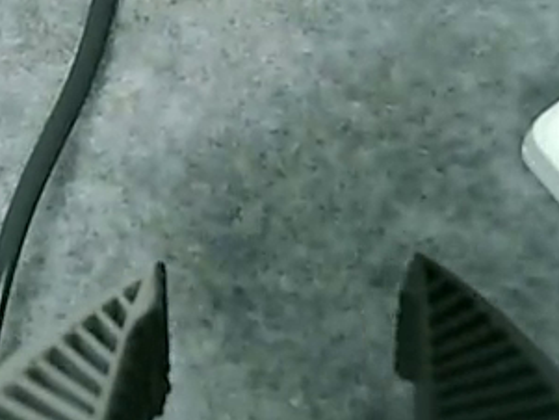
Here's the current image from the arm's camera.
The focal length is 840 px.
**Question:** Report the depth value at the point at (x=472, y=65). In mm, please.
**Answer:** 159 millimeters.

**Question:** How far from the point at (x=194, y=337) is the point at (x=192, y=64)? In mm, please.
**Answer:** 55 millimeters.

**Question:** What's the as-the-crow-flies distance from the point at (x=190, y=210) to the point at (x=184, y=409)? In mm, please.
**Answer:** 38 millimeters.

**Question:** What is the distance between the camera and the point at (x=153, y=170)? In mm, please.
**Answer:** 169 millimeters.

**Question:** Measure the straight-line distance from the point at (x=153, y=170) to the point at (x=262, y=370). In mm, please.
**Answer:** 45 millimeters.

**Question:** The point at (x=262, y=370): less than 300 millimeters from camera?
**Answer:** Yes.

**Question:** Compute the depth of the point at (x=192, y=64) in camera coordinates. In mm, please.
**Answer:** 170 millimeters.

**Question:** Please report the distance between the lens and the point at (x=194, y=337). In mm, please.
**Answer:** 165 millimeters.

